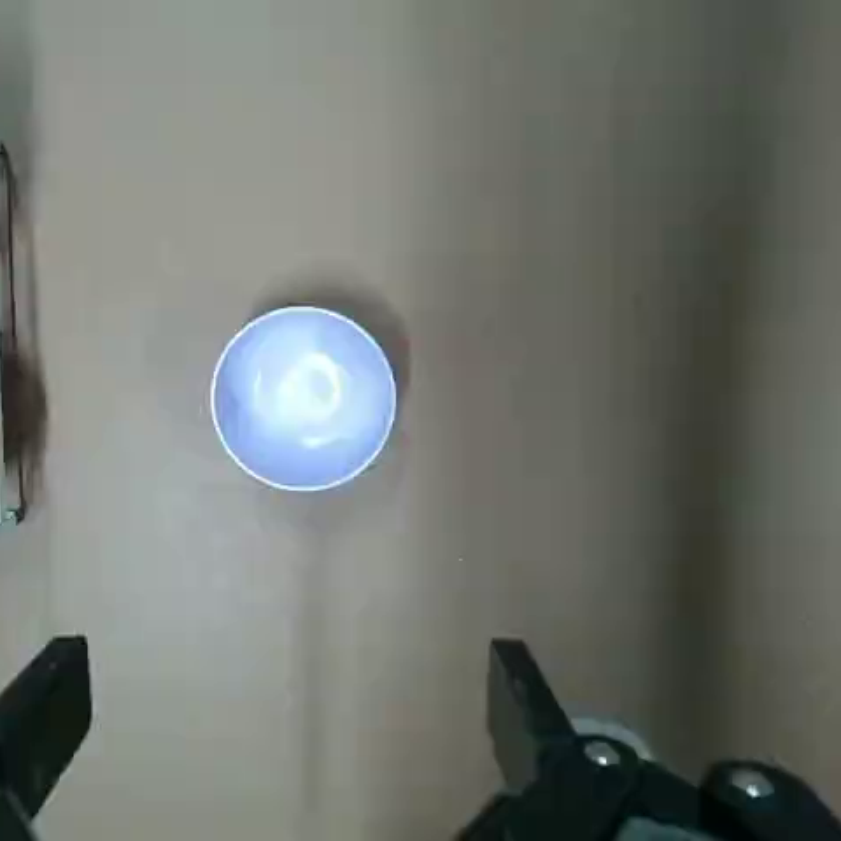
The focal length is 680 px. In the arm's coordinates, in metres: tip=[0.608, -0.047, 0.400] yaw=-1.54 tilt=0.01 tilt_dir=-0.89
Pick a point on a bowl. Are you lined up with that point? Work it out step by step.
Bowl: at (303, 384)
Going straight down, the gripper lands at: (324, 435)
Error right in the image ≈ -0.016 m
Error up in the image ≈ 0.040 m
Image right, in the arm's axes = (cos(yaw), sin(yaw)) = (cos(-1.54), sin(-1.54)) = (0.031, -1.000)
Image up, in the arm's axes = (-sin(yaw), cos(yaw)) = (1.000, 0.031)
Move = error right * image right + error up * image up = -0.016 * (0.031, -1.000) + 0.040 * (1.000, 0.031) = (0.040, 0.017) m
Goal = tip + move = (0.608, -0.047) + (0.040, 0.017) = (0.648, -0.030) m
Distance to move = sqrt(0.040^2 + 0.017^2) = 0.043 m
Lined up (within 0.02 m)? 0.043 >= 0.02, so no
